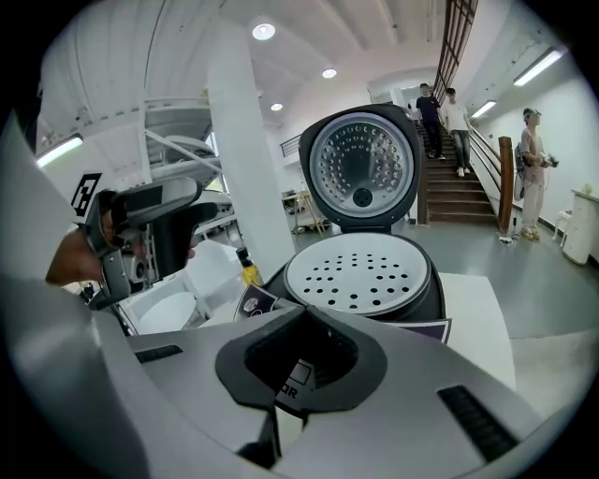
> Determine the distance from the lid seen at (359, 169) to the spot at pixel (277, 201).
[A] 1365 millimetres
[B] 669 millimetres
B
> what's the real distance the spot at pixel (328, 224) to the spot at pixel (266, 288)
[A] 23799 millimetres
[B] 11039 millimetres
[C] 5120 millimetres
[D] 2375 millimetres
D
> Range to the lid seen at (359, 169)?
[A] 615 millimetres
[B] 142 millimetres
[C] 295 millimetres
C
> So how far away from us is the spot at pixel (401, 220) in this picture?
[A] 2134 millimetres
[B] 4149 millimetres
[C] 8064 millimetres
A
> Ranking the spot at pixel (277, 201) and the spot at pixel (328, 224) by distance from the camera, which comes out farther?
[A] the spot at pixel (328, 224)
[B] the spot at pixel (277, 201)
A
